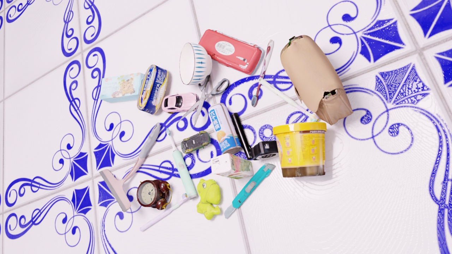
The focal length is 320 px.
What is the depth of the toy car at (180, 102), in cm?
95.5
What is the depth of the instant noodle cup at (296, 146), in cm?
72.2
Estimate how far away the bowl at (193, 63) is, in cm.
90.3
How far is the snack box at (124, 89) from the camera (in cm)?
106.1
